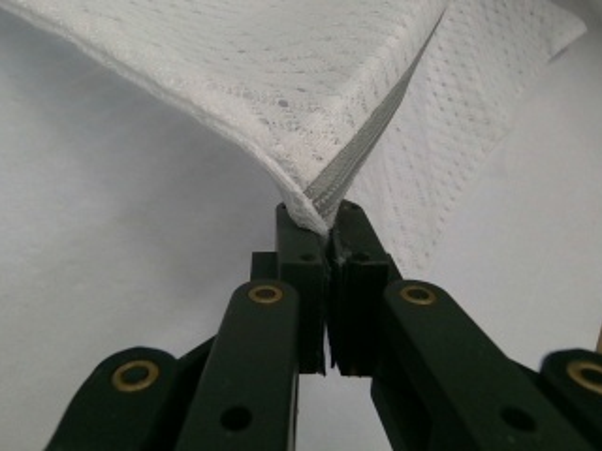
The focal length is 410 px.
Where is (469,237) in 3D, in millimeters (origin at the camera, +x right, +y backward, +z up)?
(71, -178, -5)

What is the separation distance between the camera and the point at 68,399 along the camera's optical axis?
0.096 m

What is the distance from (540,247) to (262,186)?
14.2cm

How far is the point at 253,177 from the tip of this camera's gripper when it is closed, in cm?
3.4

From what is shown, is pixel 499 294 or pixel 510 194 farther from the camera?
pixel 510 194

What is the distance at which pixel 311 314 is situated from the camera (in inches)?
3.13

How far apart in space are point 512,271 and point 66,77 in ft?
0.617

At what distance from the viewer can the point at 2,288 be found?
9.6cm

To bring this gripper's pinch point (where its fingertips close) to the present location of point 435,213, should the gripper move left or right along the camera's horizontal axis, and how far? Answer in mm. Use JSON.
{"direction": "right", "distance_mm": 52}

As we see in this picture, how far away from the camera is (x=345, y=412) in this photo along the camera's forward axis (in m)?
0.128

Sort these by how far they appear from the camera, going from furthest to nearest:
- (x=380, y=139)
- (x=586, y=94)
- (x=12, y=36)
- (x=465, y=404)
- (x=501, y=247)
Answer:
(x=586, y=94) > (x=501, y=247) > (x=380, y=139) > (x=12, y=36) > (x=465, y=404)

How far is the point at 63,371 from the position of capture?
0.097m

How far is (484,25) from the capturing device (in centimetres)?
21.9

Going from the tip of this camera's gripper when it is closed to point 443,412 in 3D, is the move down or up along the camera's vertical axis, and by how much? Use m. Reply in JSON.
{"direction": "down", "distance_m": 0.021}

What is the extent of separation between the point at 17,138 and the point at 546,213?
0.223m

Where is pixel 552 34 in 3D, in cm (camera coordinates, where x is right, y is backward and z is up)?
(14.9, -25.2, 11.4)

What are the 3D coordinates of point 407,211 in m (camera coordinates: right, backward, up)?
(0.041, -0.163, 0.006)

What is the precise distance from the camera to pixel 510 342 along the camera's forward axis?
17.1 cm

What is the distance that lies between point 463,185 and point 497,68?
77 millimetres

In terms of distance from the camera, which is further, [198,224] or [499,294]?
[499,294]

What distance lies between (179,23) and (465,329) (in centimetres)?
12.3

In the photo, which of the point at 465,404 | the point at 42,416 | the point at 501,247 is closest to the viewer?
the point at 465,404

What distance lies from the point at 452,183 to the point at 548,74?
12.1 cm

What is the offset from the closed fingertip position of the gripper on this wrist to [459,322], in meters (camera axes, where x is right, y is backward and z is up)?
(0.022, 0.046, -0.013)

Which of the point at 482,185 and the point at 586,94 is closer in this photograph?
the point at 482,185

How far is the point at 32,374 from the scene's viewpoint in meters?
0.094

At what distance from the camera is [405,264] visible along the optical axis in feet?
0.509
